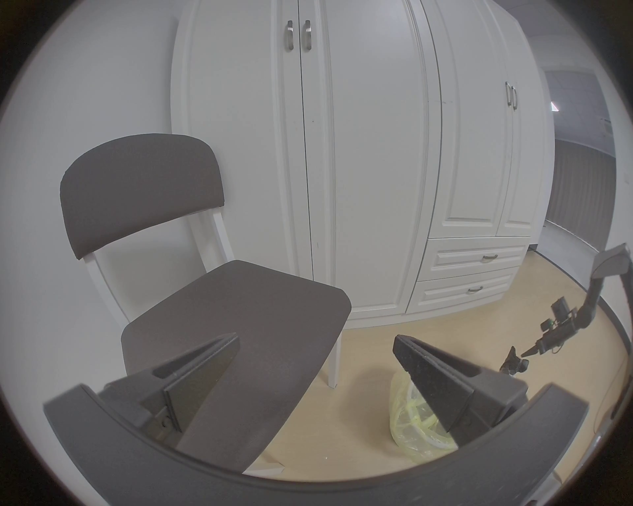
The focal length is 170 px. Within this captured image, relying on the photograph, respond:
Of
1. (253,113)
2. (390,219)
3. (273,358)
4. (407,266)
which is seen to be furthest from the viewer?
(407,266)

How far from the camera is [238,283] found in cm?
37.0

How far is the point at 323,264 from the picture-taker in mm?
562

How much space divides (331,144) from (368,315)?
64.7 cm

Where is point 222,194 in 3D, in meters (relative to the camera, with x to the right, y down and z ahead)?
(-0.257, -0.161, 0.419)

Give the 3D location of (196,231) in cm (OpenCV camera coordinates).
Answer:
(-39.5, -7.3, 49.5)

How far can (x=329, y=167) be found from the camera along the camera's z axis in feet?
1.384

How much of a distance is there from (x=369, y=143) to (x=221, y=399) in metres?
0.585

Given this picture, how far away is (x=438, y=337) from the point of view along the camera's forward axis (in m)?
0.634

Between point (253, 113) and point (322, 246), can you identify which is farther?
point (322, 246)

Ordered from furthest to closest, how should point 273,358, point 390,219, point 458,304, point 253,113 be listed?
point 458,304 → point 390,219 → point 253,113 → point 273,358

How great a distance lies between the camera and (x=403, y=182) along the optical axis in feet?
1.439

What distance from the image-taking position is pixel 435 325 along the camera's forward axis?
2.275ft

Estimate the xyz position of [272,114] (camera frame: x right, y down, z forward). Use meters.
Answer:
(-0.110, -0.354, 0.352)

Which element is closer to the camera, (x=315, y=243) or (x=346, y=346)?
(x=315, y=243)

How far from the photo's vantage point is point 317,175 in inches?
17.00

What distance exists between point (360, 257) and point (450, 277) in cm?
43.1

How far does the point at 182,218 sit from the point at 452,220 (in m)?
1.091

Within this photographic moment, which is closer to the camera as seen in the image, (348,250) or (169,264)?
(348,250)

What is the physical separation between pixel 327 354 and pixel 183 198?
43.7cm

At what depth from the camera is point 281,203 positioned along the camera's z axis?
0.464m

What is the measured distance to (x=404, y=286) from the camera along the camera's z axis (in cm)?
62.0

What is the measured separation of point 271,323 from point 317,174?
1.229ft
